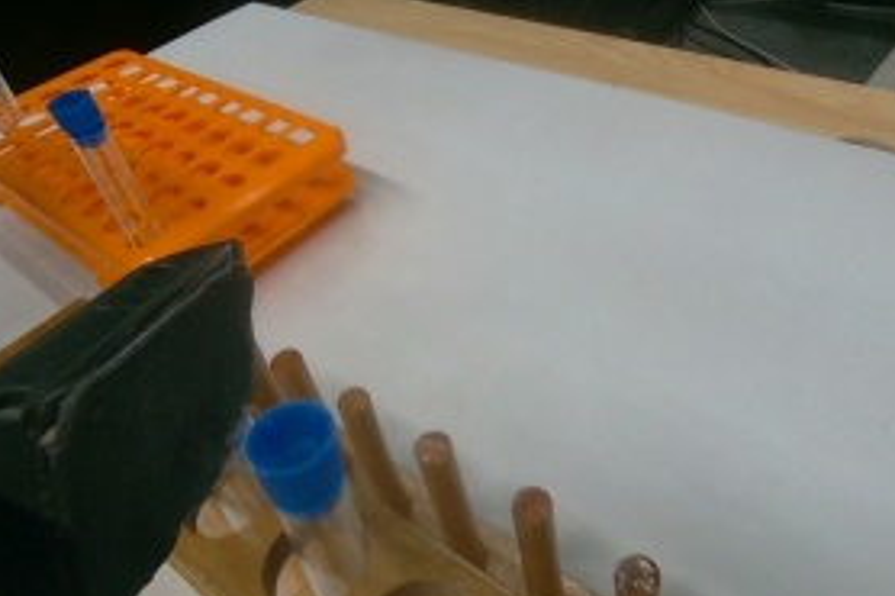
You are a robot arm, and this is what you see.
If the blue-capped tube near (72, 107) were picked up and set down at the blue cap near (291, 446), it would have traveled across the image to the right.
Against the blue cap near (291, 446), in depth from the camera, the orange rack near (239, 169) is farther.
Moving the blue-capped tube over to the orange rack near (239, 169) requires a horizontal shift in the frame to the right.
Vertical direction in the photo, the blue-capped tube to the blue cap near (291, 446): down.
Judged by distance to the camera, the blue cap near (291, 446) versus the blue-capped tube is closer.
Toward the orange rack near (239, 169), the blue cap near (291, 446) must move in the image in this vertical direction: up.
